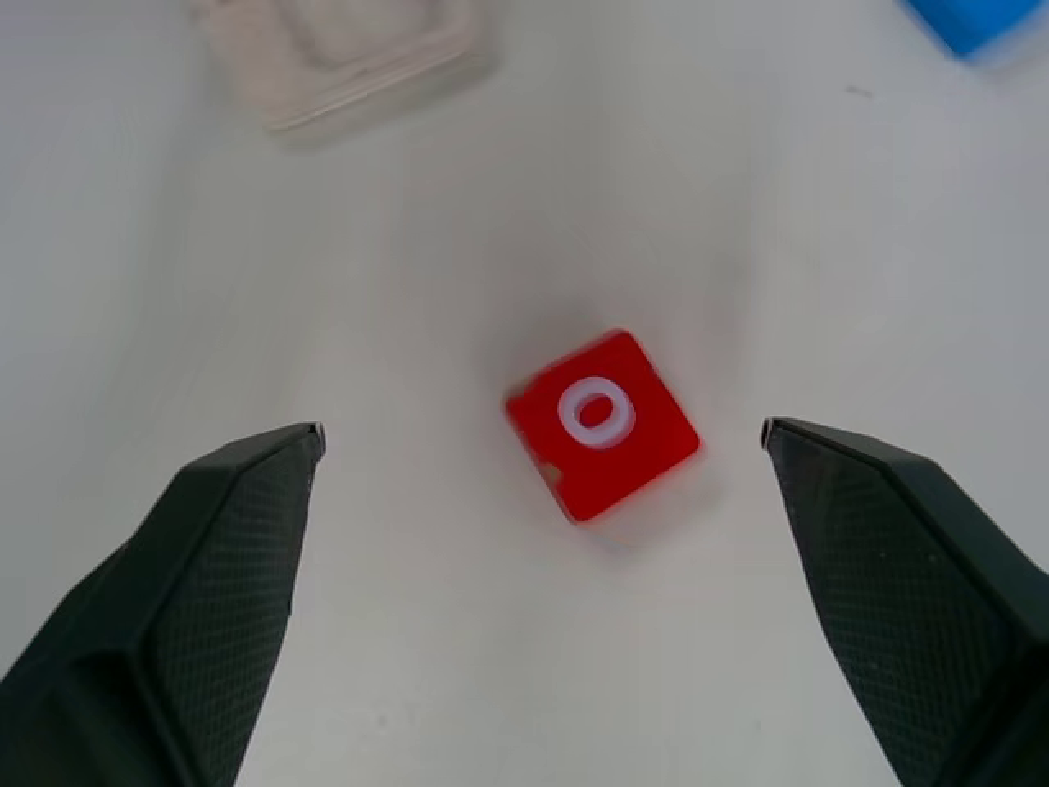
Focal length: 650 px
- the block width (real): 3 cm
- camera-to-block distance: 14 cm
